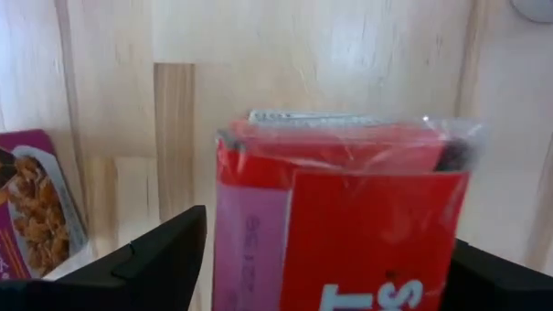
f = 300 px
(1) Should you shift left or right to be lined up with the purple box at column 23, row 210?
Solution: left
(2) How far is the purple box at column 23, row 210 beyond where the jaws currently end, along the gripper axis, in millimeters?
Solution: 29 mm
